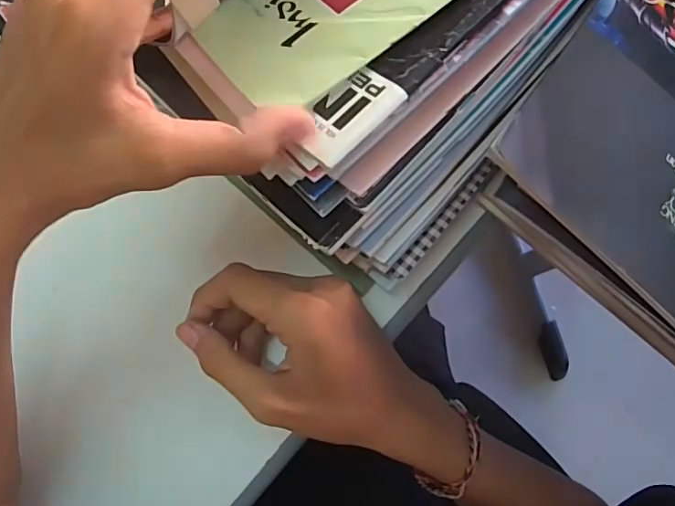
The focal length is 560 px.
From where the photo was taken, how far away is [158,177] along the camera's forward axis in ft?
0.619

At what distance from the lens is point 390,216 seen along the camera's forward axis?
0.896 feet

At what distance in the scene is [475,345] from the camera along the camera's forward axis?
3.549 feet

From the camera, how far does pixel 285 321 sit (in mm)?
268

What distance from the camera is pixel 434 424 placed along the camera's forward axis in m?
0.303

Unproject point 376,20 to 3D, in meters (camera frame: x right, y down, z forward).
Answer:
(0.018, -0.097, 0.222)

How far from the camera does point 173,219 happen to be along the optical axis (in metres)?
0.379

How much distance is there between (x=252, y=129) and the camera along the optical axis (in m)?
0.194

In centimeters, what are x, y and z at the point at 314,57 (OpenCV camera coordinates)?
(-0.9, -8.1, 22.4)

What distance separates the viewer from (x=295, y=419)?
28.0cm

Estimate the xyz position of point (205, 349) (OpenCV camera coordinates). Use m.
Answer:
(-0.068, 0.052, 0.286)

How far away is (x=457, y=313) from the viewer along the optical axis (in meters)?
1.057
